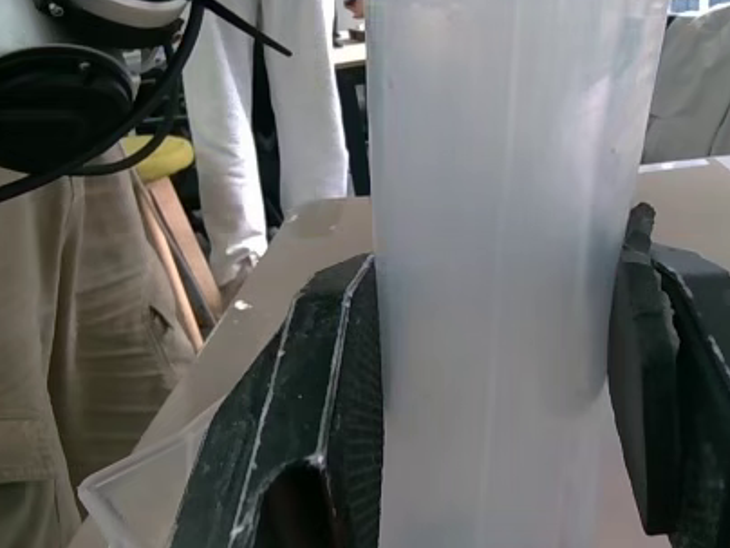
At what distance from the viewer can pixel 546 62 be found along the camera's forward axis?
7.0 centimetres

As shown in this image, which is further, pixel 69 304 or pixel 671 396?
pixel 69 304

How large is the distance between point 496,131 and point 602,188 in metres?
0.01

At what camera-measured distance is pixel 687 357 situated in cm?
6.8

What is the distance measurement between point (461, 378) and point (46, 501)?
1.972ft

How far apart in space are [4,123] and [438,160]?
0.23m

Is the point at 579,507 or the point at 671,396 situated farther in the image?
the point at 579,507

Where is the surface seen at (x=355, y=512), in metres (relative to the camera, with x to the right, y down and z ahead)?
(-0.001, 0.023, 0.070)

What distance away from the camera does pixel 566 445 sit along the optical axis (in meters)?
0.09

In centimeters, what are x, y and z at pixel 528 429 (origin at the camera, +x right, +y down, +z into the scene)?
(2.1, 2.0, 9.0)

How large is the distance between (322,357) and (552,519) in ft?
0.15

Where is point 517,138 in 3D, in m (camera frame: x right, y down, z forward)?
(0.016, -0.014, 0.074)

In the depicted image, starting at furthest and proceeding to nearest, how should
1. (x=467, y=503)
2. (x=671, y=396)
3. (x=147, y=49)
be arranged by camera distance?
(x=147, y=49)
(x=467, y=503)
(x=671, y=396)

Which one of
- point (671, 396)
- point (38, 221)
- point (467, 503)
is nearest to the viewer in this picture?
point (671, 396)

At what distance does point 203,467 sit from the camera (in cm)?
6.6

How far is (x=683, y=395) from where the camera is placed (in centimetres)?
6.8

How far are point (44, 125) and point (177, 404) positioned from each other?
0.14m

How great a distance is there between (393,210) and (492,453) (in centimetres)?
3.4

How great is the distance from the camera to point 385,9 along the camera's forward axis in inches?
2.97

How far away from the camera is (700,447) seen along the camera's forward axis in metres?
0.07

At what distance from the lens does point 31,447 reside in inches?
23.09

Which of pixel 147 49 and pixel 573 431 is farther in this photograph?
pixel 147 49

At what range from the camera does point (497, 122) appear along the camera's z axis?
0.242ft
